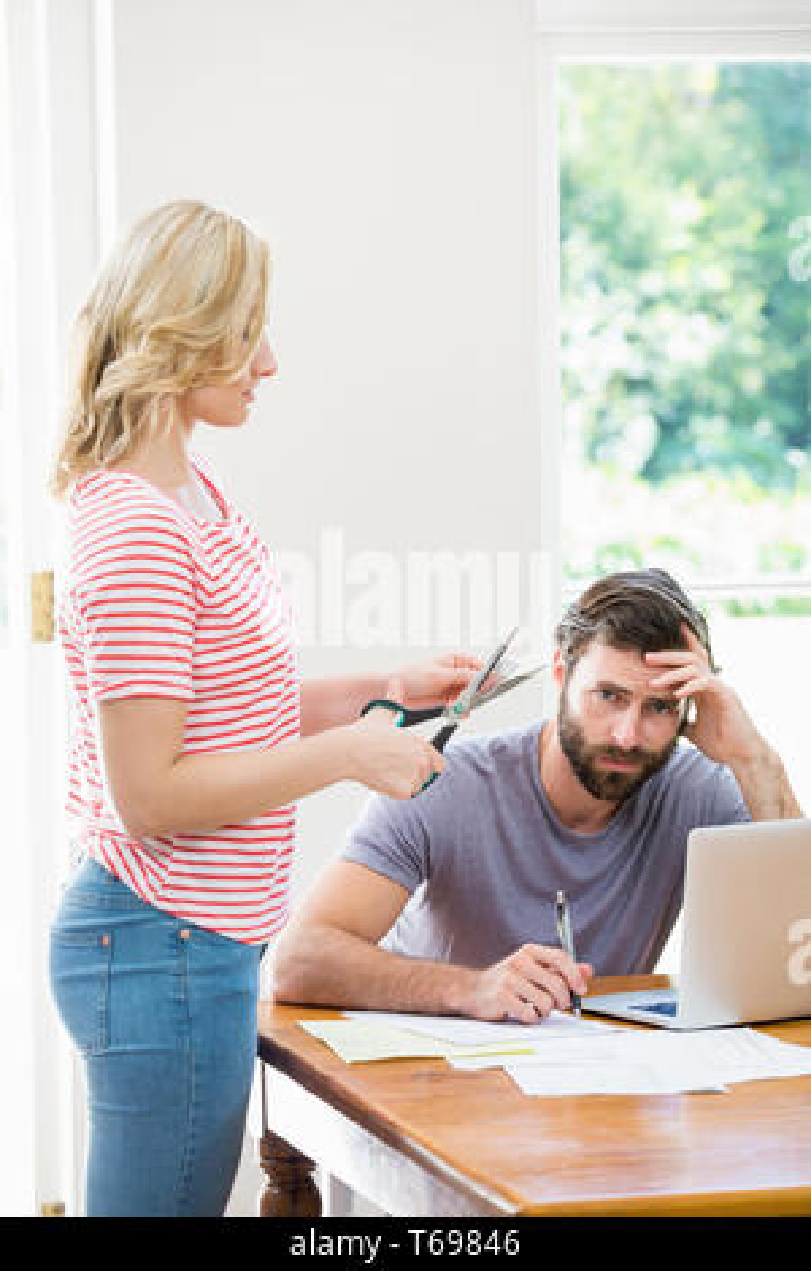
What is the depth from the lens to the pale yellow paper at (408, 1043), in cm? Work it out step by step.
Edge pixels: (317, 1041), (516, 1041)
Real size across the line of sight ≈ 20.5 cm
Size in pixels = 516 − 317 = 199 px
Focal length ≈ 3090 px
Depth = focal length × real size / size in pixels = 3090 × 20.5 / 199 = 318.3 cm
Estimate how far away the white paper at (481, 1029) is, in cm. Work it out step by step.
Edge pixels: (367, 1024), (613, 1025)
Real size across the line of sight ≈ 26.0 cm
Size in pixels = √((613 − 367)² + (1025 − 1024)²) = 246 px
Depth = focal length × real size / size in pixels = 3090 × 26.0 / 246 = 326.6 cm
